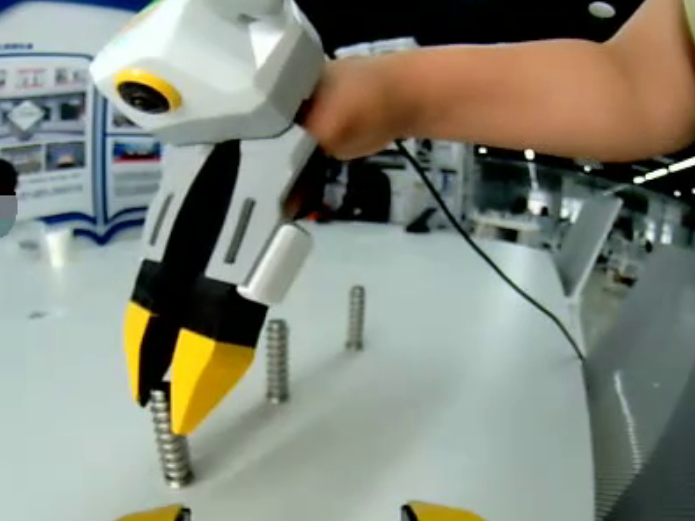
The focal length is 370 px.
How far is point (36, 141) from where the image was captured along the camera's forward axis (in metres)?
1.459

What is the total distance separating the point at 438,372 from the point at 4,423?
0.349m

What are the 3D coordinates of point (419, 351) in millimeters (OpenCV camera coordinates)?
(71, 84, 347)

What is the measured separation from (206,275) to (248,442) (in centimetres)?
11.6

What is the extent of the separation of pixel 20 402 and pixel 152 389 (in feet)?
0.549

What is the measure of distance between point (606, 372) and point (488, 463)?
0.212m

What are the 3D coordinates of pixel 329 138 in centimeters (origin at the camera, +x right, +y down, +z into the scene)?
(-0.6, -5.1, 14.9)

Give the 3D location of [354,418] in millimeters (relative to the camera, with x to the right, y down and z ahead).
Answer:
(7, 102, 230)

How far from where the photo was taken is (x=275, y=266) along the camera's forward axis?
132 mm

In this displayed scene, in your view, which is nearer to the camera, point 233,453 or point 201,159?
point 201,159

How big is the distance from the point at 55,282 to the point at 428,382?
653 millimetres

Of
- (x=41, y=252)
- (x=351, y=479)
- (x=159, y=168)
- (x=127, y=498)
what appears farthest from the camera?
(x=159, y=168)

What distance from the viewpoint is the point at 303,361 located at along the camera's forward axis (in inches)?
12.08

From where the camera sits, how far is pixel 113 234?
2017 millimetres

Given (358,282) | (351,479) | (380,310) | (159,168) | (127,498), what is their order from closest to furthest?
(127,498) → (351,479) → (380,310) → (358,282) → (159,168)

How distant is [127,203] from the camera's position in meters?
2.074

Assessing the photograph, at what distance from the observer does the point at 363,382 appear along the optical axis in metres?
0.278

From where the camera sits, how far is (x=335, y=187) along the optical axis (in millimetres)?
2505

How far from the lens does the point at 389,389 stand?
0.886 ft

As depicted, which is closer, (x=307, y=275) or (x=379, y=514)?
(x=379, y=514)

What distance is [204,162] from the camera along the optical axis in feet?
0.506

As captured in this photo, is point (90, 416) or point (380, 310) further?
point (380, 310)

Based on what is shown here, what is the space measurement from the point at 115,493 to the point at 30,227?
53.13 inches
